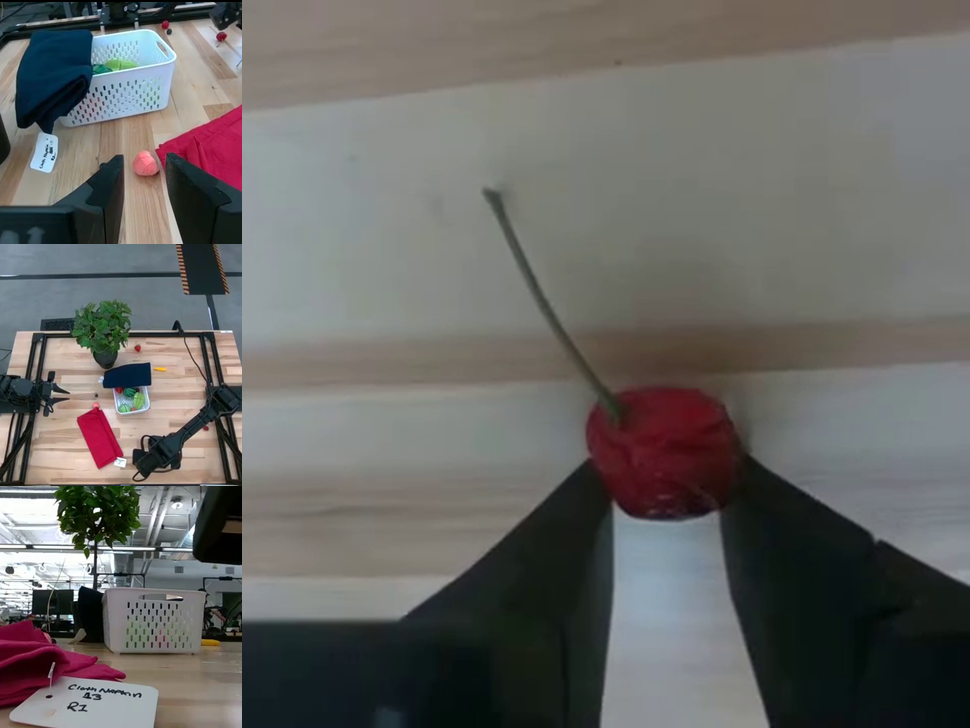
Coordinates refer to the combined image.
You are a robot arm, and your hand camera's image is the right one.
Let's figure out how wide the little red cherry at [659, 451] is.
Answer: I'd put it at 21 millimetres.
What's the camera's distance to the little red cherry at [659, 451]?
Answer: Looks like 86 millimetres.
